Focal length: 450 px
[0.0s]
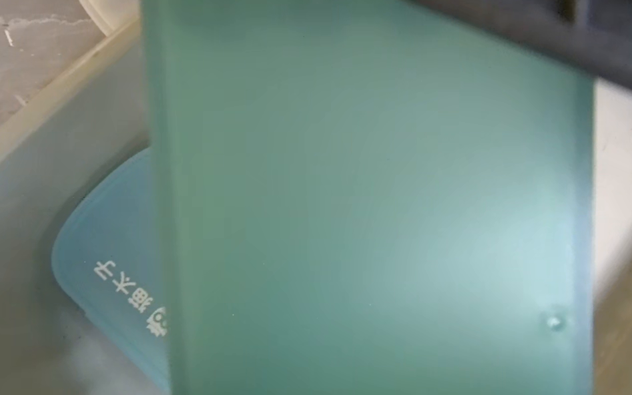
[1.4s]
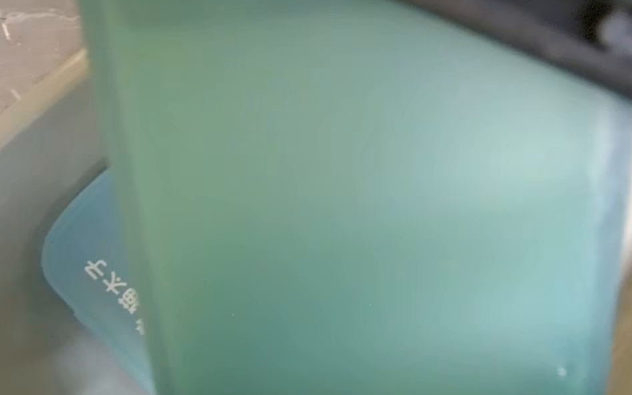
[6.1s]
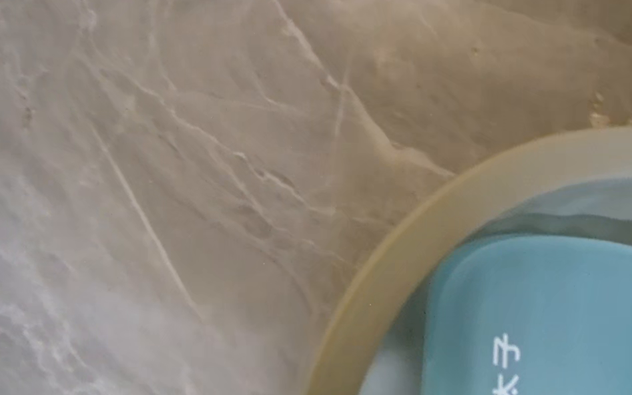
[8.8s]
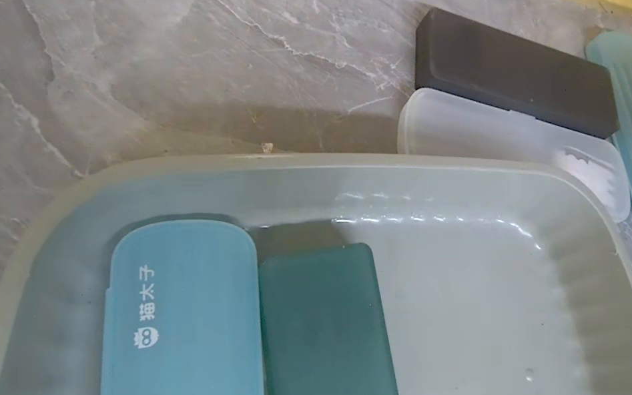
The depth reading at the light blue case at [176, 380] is 23.6 cm.
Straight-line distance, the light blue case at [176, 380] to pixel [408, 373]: 13.8 cm.
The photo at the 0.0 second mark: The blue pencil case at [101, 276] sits 19.3 cm from the camera.
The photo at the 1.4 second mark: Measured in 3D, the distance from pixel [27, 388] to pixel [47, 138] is 8.6 cm.
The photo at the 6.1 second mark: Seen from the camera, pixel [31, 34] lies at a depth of 15.4 cm.
